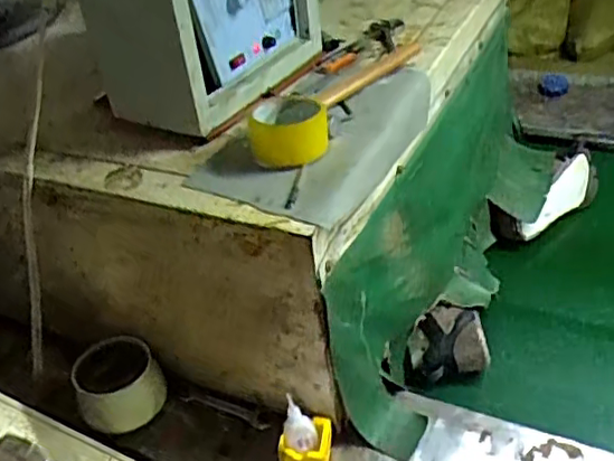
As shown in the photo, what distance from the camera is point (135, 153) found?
2.789ft

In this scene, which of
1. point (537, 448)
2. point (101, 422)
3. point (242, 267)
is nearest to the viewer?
point (242, 267)

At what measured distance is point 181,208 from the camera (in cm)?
73.0

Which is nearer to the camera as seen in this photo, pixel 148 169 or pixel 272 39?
pixel 148 169

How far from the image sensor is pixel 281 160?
760 millimetres

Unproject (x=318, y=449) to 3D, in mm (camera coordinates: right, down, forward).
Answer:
(14, 277, 822)

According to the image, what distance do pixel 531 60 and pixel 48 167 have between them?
1.78 m

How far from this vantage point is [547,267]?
3.743 ft

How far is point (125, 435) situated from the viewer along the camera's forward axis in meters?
0.90

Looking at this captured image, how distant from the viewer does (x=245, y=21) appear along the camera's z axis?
3.013ft

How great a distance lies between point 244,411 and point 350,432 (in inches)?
6.09

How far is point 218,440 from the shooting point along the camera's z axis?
904mm

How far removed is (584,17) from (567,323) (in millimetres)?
1735

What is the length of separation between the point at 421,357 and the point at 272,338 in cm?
27.0

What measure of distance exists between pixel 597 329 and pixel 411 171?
1.354 feet

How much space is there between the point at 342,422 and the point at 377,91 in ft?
1.43

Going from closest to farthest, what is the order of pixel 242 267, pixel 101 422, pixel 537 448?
pixel 242 267, pixel 537 448, pixel 101 422

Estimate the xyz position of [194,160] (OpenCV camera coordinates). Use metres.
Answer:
(-0.142, -0.088, 0.814)

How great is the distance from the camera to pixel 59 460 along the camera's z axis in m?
0.81

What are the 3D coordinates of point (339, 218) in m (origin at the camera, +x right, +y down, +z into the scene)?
(0.036, -0.013, 0.725)

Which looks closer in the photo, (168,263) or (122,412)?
(168,263)

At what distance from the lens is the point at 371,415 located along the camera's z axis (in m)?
0.84

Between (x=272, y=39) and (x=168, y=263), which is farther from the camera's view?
(x=272, y=39)
